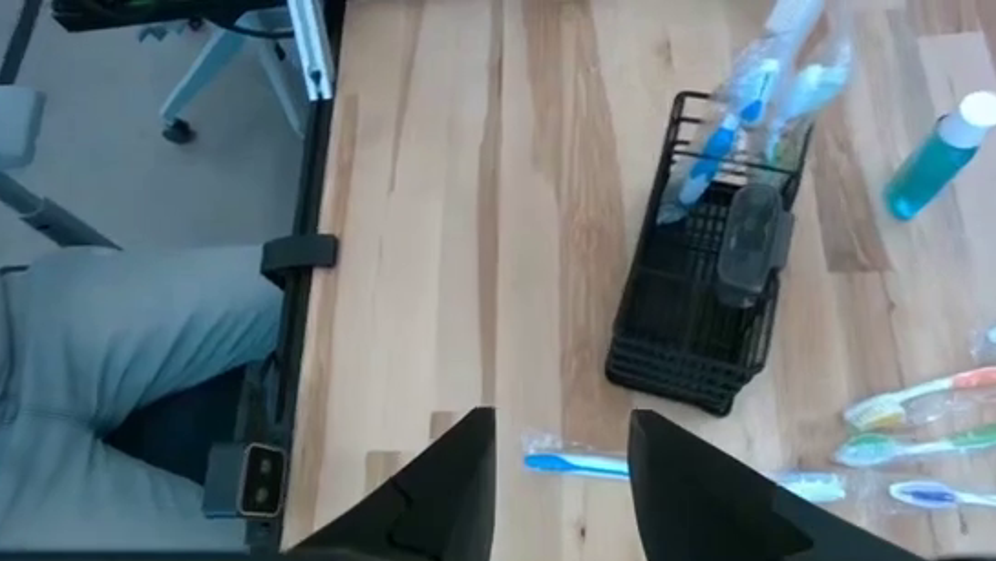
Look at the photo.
Q: If the next step is grabbing the small teal bottle at [947, 152], which way, left or right in the camera image, should the gripper head?
A: Right.
Q: Turning the image 90 degrees counterclockwise, in which half would the small teal bottle at [947, 152] land, top or bottom?
A: Top.
